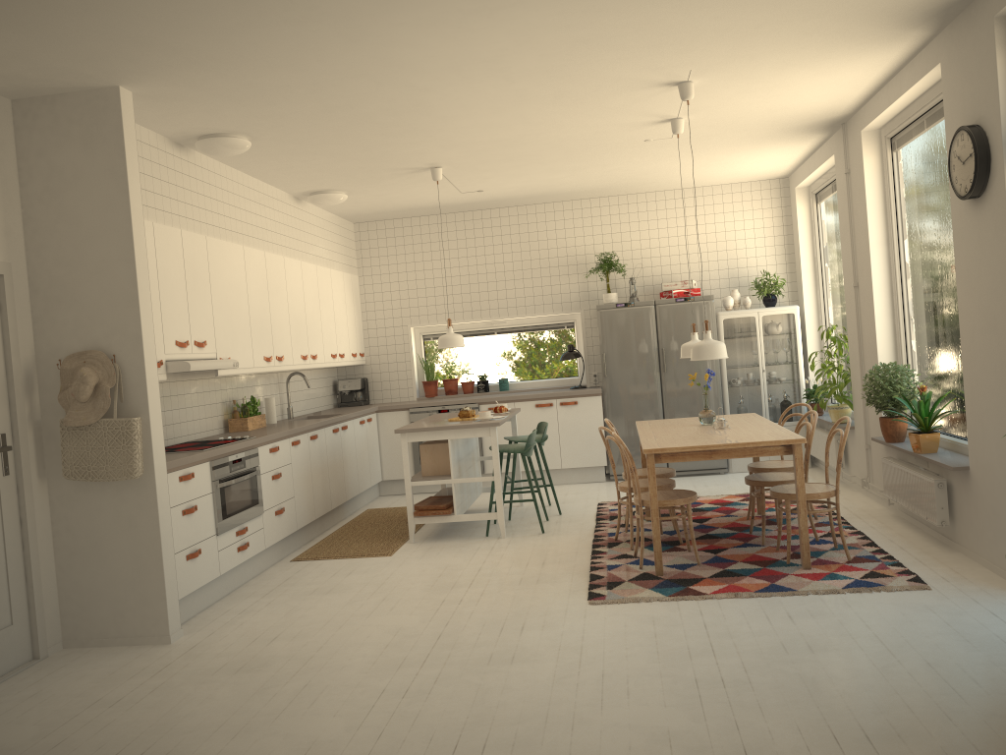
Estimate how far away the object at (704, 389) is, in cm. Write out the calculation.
Edge pixels: (706, 369), (712, 423)
True size ~ 37.5 cm
Apparent size = sqrt((712 - 706)**2 + (423 - 369)**2) = 54 px
Focal length ~ 870 px
Depth = focal length * true size / apparent size = 870 * 37.5 / 54 = 604.2 cm
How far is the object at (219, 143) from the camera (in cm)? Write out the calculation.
Edge pixels: (194, 144), (251, 146)
True size ~ 37.3 cm
Apparent size = sqrt((251 - 194)**2 + (146 - 144)**2) = 57 px
Depth = focal length * true size / apparent size = 870 * 37.3 / 57 = 569.3 cm
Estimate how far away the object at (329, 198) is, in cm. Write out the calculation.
Edge pixels: (307, 199), (347, 196)
True size ~ 36.3 cm
Apparent size = sqrt((347 - 307)**2 + (199 - 196)**2) = 40 px
Depth = focal length * true size / apparent size = 870 * 36.3 / 40 = 789.5 cm
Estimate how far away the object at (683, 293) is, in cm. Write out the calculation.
Edge pixels: (659, 295), (701, 292)
True size ~ 42.0 cm
Apparent size = sqrt((701 - 659)**2 + (295 - 292)**2) = 42 px
Depth = focal length * true size / apparent size = 870 * 42.0 / 42 = 870.0 cm
